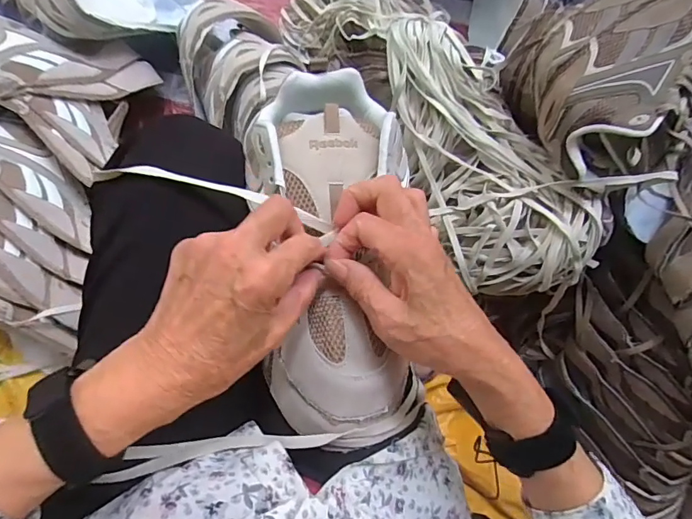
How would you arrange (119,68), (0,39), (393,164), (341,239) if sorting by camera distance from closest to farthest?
(341,239) < (393,164) < (0,39) < (119,68)

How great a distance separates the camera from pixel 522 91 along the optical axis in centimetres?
67.4

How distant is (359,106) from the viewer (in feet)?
1.320

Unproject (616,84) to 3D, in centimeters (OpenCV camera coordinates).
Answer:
(27.0, -17.5, 45.6)

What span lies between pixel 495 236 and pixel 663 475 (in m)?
0.444

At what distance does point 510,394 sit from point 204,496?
0.648 feet

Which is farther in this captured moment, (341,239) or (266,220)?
(341,239)

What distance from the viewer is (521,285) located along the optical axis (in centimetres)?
55.0

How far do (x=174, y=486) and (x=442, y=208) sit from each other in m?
0.418

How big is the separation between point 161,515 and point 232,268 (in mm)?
160

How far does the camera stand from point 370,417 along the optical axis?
1.073 feet

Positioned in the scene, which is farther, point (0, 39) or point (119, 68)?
point (119, 68)

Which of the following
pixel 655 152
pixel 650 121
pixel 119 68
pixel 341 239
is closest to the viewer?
pixel 341 239

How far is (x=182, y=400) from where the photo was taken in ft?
0.821

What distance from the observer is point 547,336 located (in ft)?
2.414

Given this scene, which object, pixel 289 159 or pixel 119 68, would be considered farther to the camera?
pixel 119 68

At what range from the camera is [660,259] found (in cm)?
53.4

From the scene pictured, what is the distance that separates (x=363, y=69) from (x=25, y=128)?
18.37 inches

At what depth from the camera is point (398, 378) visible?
345 mm

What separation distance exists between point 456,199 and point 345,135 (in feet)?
0.906

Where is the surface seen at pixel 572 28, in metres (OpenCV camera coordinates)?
(0.248, -0.253, 0.500)

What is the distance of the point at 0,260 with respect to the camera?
22.15 inches

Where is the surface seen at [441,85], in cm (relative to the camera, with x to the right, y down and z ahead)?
(12.1, -22.0, 57.3)
